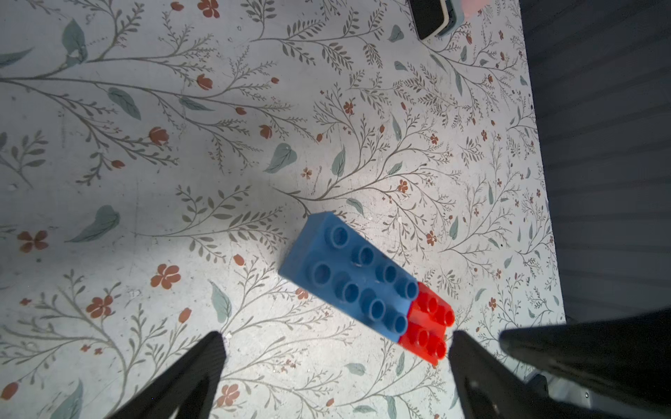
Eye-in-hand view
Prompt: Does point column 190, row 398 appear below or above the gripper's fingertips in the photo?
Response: Below

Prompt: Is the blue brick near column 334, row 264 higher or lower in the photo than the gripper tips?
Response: Higher

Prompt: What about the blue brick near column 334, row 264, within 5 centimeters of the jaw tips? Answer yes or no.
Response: Yes

